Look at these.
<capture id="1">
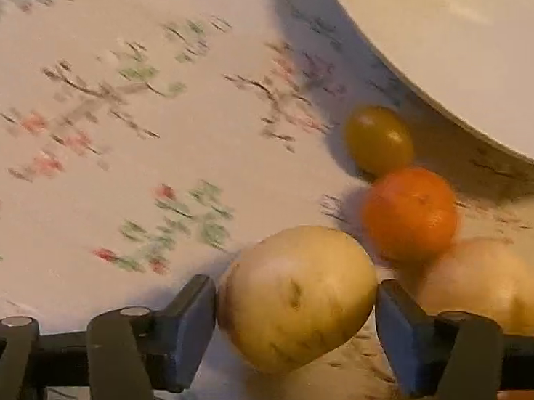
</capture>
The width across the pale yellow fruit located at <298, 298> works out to 1.7 inches.
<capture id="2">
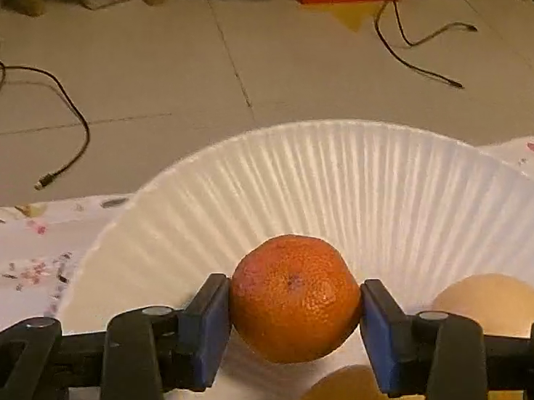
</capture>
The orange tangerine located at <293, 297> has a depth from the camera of 5.4 inches.
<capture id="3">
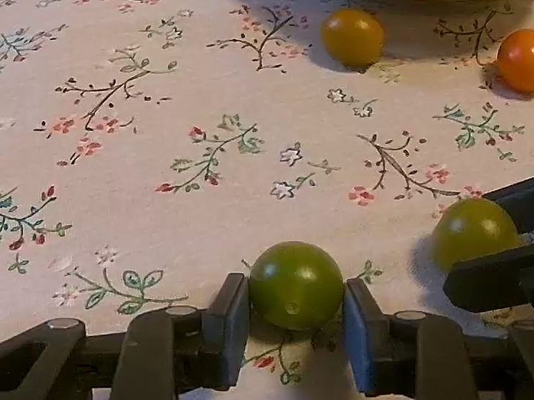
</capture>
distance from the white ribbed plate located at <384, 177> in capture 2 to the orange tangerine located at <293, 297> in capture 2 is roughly 3.6 inches
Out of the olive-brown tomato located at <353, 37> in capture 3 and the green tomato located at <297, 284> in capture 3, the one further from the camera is the olive-brown tomato.
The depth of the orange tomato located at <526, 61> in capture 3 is 9.7 inches.
